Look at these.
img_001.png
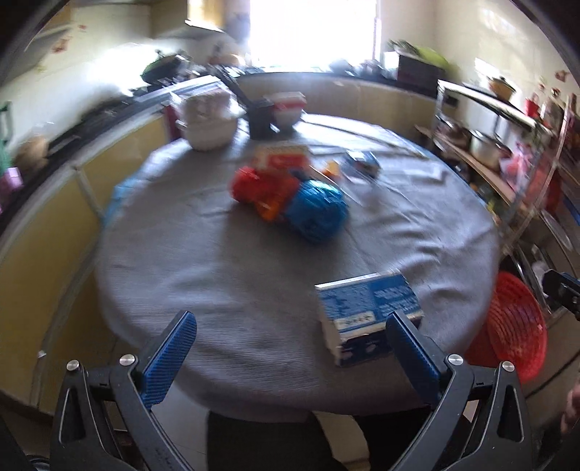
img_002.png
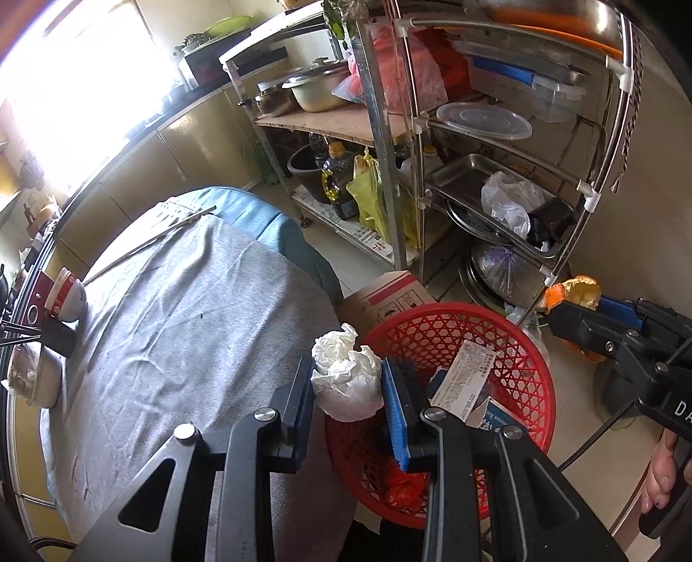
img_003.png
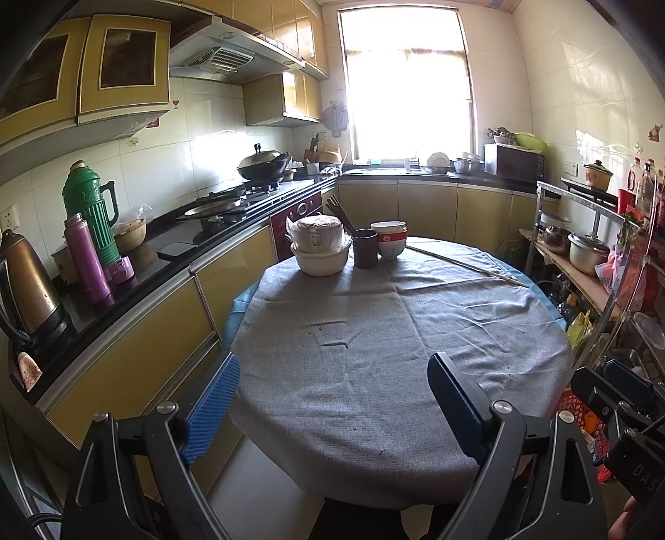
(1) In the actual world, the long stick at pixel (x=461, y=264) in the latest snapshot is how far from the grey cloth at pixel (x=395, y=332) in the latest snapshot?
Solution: 408 millimetres
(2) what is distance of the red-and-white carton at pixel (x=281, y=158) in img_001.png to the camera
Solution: 301 millimetres
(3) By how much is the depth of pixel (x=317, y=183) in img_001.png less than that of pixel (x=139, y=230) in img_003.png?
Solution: 431 millimetres
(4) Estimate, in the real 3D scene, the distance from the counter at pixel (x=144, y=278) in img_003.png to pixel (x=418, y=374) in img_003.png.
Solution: 608 millimetres
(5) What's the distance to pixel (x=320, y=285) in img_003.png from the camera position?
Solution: 707 millimetres
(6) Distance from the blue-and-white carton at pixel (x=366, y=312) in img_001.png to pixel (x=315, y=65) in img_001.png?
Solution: 2011 millimetres
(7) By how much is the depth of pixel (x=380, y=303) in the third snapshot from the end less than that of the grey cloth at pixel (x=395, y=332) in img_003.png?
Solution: 332 millimetres
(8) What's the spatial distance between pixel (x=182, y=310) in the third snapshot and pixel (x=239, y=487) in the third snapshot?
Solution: 697 millimetres
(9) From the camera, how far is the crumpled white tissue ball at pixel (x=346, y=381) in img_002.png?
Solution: 107 millimetres
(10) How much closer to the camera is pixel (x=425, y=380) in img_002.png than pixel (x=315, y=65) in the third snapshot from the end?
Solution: 1040 millimetres
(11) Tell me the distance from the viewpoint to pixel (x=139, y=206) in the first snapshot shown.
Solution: 348 millimetres
